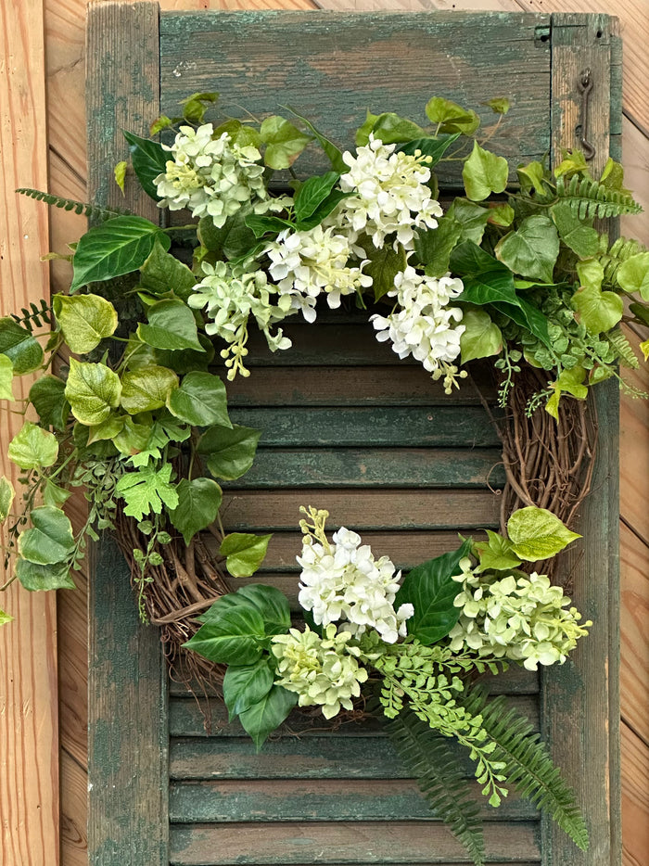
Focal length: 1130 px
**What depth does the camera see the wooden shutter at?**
About 976 millimetres.

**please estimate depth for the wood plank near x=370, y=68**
About 965 millimetres.

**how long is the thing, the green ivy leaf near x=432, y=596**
About 89 millimetres.

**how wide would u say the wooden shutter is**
About 445 millimetres.

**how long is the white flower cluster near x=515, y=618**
About 108 millimetres.

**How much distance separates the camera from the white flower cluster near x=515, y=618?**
About 893 millimetres.

